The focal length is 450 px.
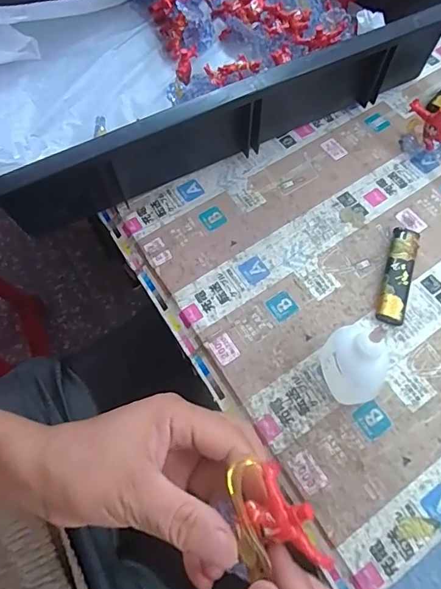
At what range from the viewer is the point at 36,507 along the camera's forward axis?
0.262 metres

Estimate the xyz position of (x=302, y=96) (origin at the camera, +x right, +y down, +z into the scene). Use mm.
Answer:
(69, -168, 361)

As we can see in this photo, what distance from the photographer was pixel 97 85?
431 millimetres

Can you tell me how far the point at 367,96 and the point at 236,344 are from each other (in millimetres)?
254

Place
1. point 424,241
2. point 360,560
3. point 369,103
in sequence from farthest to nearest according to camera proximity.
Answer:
1. point 369,103
2. point 424,241
3. point 360,560

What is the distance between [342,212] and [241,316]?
128mm

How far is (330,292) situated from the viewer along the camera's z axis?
0.355 metres

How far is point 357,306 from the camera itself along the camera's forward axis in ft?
1.141

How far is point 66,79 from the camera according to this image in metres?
0.440

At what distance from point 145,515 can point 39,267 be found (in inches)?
40.82

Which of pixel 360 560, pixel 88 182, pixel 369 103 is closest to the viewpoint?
pixel 360 560

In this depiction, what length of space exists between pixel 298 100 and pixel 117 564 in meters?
0.427

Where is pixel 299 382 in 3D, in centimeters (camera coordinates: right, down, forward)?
(5.5, 5.9, 33.2)

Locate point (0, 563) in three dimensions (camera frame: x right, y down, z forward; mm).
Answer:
(-149, 178, 329)

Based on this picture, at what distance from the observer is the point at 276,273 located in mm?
361

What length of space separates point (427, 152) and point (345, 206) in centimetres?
10.0

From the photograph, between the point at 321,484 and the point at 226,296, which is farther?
the point at 226,296

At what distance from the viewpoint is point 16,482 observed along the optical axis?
0.847 feet

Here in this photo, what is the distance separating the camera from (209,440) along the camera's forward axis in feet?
0.856

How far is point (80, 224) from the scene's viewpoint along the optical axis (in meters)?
1.143

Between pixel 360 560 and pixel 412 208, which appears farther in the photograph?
pixel 412 208

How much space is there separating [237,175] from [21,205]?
18.5 centimetres

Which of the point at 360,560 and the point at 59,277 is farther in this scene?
the point at 59,277
